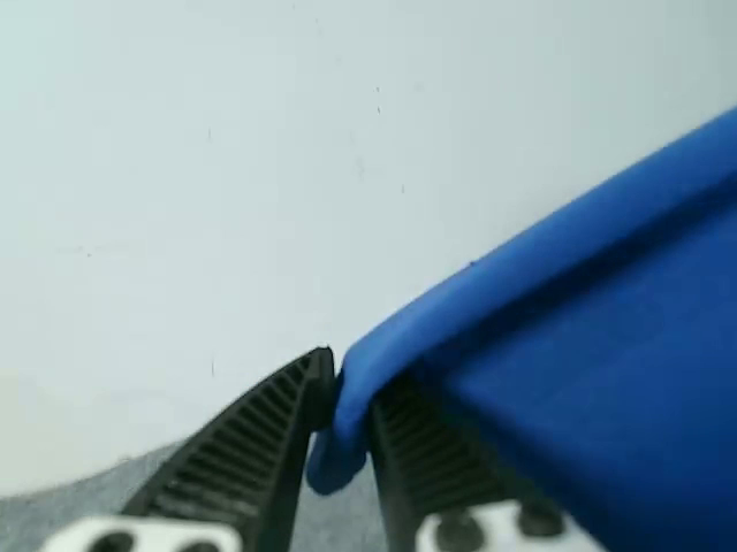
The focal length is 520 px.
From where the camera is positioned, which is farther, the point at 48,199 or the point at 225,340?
the point at 225,340

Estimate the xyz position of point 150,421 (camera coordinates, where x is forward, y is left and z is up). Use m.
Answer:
(0.430, 0.178, -0.119)

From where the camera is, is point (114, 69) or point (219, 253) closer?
point (114, 69)

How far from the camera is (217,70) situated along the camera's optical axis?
305 mm

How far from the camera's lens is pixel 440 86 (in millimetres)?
322

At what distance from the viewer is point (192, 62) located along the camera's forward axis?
0.301 m

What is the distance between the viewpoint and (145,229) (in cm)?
34.6

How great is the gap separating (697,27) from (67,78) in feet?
1.228

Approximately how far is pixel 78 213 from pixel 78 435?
7.98 inches

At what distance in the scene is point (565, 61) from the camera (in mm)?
321

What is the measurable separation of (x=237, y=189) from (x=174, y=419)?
0.211m

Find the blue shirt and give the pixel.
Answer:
(599, 357)

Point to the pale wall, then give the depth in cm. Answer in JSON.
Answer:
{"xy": [288, 148], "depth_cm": 33.0}

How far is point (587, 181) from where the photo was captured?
0.357m

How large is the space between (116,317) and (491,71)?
30.6 centimetres

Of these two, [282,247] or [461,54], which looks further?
[282,247]

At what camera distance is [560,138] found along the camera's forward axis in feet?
1.122

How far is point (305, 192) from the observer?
13.54 inches

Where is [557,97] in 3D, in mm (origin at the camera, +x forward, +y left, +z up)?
(330, -121, 114)
